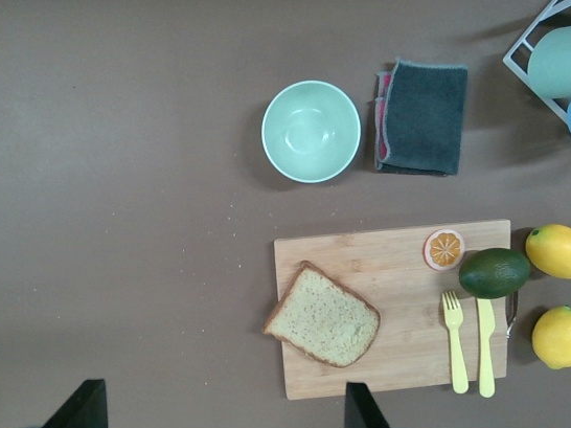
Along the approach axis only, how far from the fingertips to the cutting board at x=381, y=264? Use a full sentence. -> The forward offset of the cutting board at x=381, y=264 from the gripper's fingertips along the approach axis is 39.6 centimetres.
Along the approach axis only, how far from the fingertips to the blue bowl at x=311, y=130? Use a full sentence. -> The forward offset of the blue bowl at x=311, y=130 from the gripper's fingertips along the approach axis is 38.1 centimetres.
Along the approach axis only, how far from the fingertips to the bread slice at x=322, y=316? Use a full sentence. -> The forward offset of the bread slice at x=322, y=316 from the gripper's fingertips along the approach axis is 38.0 centimetres.
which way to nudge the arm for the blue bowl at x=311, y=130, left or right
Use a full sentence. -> For alignment with the blue bowl at x=311, y=130, the direction of travel is right.
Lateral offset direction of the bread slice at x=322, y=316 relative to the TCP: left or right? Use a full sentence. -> Relative to the gripper, the bread slice at x=322, y=316 is on the right.
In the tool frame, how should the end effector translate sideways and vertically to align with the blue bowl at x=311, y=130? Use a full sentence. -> The alignment correction needed for the blue bowl at x=311, y=130 in the gripper frame is 8.5 centimetres right and 16.5 centimetres up.
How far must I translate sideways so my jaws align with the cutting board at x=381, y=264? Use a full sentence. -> Relative to the jaws, the side-to-side position of the cutting board at x=381, y=264 is 18.7 centimetres right.
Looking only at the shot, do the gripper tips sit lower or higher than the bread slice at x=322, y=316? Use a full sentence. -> In the shot, the gripper tips appear lower than the bread slice at x=322, y=316.
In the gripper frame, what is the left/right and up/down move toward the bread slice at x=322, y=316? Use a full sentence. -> Aligning the claw with the bread slice at x=322, y=316 in the gripper's frame takes 10.4 centimetres right and 8.3 centimetres down.
